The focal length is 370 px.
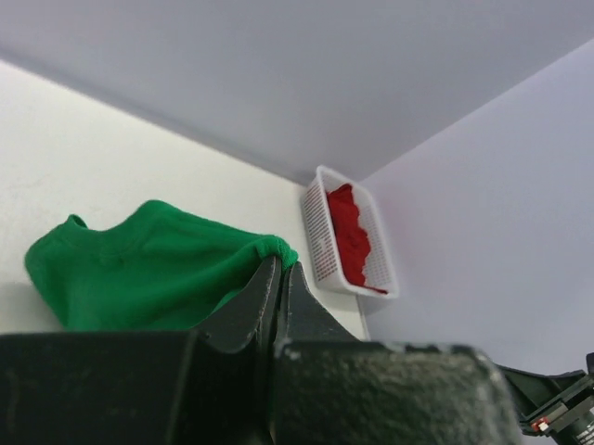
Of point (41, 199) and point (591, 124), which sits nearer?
point (41, 199)

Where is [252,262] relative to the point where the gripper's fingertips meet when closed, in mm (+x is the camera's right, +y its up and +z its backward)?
(-14, 1, -16)

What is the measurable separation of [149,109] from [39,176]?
0.881 feet

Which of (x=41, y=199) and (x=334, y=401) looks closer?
(x=334, y=401)

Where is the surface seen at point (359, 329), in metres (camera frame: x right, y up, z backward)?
(0.170, -0.271, -0.958)

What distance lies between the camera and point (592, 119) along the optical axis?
29.86 inches

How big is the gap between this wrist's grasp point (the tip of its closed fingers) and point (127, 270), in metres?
0.18

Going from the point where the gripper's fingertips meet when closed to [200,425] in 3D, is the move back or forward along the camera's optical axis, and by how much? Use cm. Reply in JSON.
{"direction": "back", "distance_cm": 10.8}

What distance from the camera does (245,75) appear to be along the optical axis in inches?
27.91

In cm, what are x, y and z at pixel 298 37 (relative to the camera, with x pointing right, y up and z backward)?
(0.6, 34.0, -65.2)

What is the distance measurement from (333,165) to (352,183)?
0.07 meters

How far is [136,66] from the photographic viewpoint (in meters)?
0.65

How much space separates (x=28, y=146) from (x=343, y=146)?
695mm

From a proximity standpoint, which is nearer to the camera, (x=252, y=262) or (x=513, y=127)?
(x=252, y=262)

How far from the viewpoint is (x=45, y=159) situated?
1.860ft

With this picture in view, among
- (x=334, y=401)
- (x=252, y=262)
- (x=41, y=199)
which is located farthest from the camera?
(x=41, y=199)

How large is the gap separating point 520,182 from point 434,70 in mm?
325

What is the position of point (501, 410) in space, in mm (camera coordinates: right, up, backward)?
(17, -15, -29)

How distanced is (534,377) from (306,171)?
2.426ft

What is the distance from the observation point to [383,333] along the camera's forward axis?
1.00 m

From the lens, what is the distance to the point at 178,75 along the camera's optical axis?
68.1 centimetres

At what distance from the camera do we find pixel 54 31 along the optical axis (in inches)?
22.43

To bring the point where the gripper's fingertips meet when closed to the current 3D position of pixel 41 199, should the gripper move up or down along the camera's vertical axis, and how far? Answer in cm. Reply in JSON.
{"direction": "up", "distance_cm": 5.7}

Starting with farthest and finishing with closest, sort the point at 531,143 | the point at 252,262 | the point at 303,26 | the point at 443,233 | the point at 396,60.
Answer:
the point at 443,233
the point at 531,143
the point at 396,60
the point at 303,26
the point at 252,262

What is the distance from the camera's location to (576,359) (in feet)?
2.33

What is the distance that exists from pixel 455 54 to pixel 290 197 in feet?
1.66

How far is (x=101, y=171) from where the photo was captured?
62.8cm
